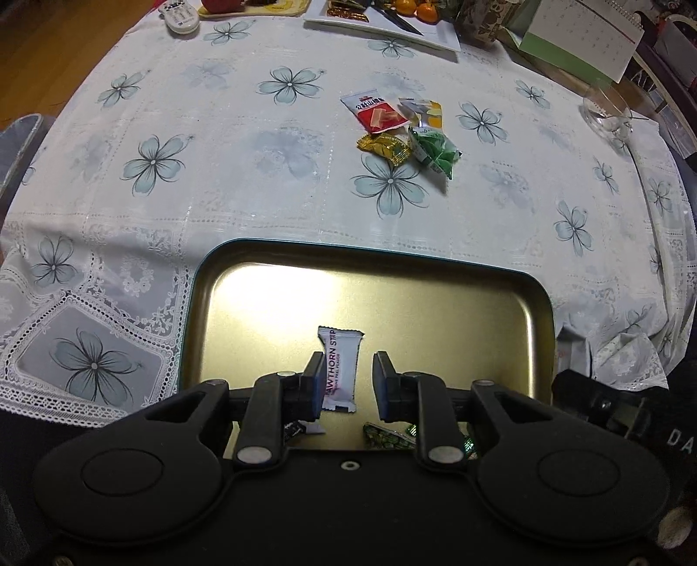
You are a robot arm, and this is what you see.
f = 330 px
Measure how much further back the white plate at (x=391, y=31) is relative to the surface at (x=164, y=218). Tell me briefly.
10.8 cm behind.
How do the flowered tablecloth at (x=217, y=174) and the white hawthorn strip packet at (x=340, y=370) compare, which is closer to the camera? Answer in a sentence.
I'd say the white hawthorn strip packet.
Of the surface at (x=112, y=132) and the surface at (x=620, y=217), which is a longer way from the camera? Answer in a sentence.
It's the surface at (x=620, y=217).
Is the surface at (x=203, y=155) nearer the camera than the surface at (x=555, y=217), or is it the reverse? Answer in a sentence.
Pretty sure it's the surface at (x=203, y=155).
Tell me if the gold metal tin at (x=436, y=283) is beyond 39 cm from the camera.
no
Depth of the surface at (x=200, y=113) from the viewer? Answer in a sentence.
I'd say 30.3 cm.
